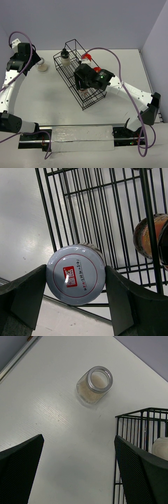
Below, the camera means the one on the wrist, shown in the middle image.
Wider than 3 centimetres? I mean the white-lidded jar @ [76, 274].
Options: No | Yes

Yes

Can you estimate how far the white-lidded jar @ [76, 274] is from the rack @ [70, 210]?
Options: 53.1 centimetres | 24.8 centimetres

24.8 centimetres

